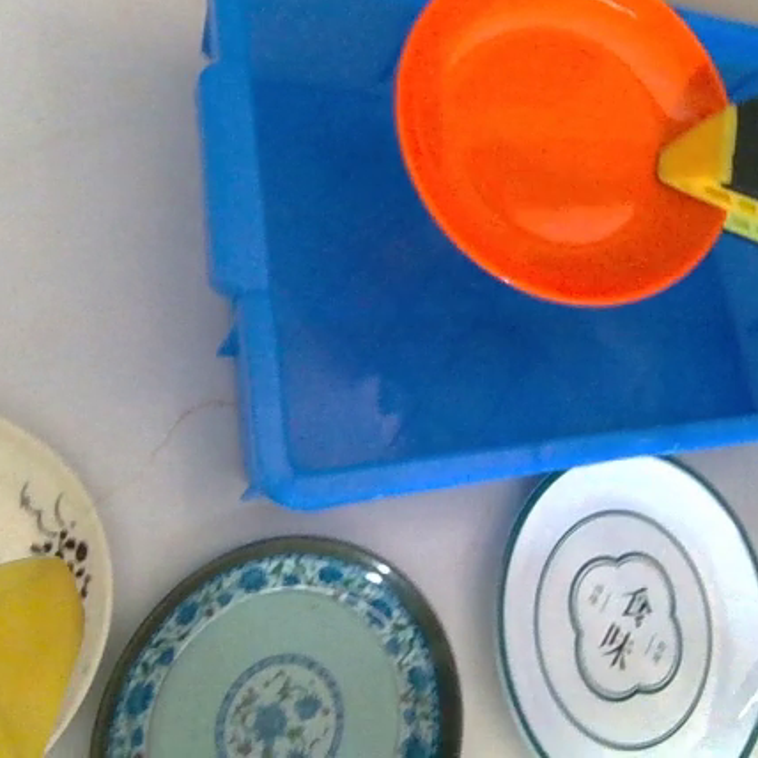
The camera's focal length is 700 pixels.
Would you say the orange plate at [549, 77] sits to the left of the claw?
no
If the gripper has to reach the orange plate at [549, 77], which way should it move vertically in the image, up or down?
up
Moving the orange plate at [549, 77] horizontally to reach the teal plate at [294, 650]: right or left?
left
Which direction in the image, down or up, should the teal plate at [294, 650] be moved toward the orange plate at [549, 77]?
up
